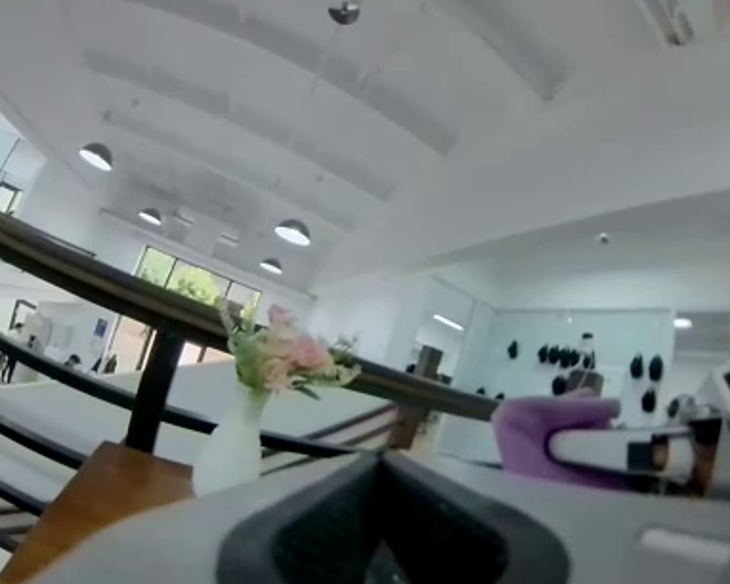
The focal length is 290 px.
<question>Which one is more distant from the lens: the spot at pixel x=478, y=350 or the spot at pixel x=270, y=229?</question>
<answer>The spot at pixel x=270, y=229.</answer>
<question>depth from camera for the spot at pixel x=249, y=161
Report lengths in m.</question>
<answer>About 4.88 metres.</answer>
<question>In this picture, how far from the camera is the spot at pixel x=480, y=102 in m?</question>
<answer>About 3.09 metres.</answer>
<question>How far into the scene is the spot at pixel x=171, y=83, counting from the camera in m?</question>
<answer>About 3.57 metres.</answer>
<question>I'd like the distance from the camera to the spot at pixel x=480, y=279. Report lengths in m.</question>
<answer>About 5.06 metres.</answer>
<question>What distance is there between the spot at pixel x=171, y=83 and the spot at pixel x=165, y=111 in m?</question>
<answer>About 0.59 metres.</answer>
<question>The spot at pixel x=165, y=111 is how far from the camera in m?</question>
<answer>About 4.00 metres.</answer>
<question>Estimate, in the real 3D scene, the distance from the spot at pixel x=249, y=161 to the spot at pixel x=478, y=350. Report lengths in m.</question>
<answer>About 5.44 metres.</answer>
